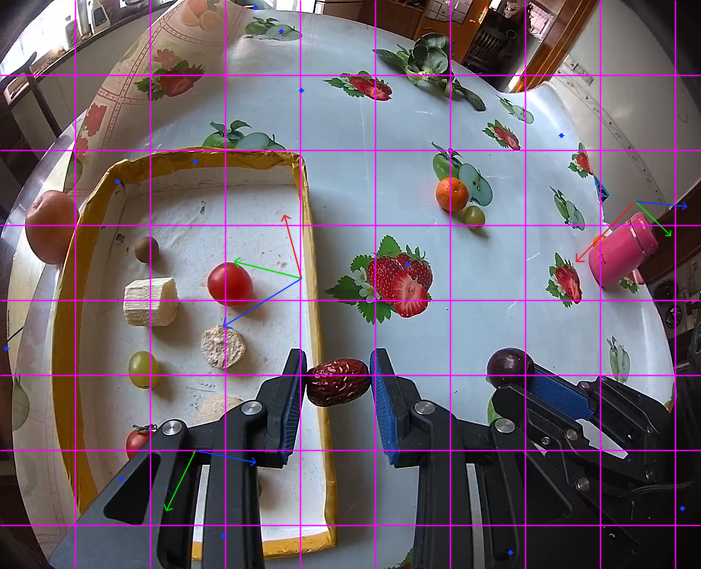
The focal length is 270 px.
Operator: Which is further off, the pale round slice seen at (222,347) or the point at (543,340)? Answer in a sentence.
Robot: It would be the point at (543,340).
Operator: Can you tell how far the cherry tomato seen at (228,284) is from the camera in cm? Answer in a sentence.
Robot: The cherry tomato seen at (228,284) sits about 16.7 cm away.
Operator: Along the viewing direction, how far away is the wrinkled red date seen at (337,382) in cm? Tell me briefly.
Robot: Close to 10.5 cm.
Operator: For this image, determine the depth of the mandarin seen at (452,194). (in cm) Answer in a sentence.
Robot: Its depth is about 23.9 cm.
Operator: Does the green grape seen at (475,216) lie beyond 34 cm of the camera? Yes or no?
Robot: no
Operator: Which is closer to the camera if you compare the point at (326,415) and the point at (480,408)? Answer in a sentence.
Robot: The point at (326,415) is the nearer one.
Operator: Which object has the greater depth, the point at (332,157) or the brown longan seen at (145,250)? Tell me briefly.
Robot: The point at (332,157).
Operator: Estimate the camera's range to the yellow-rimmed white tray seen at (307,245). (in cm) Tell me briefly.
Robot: Somewhere near 17.8 cm.
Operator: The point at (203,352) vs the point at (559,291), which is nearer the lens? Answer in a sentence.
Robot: The point at (203,352) sits closer.
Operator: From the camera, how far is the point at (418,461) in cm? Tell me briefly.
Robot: 6.3 cm, roughly.
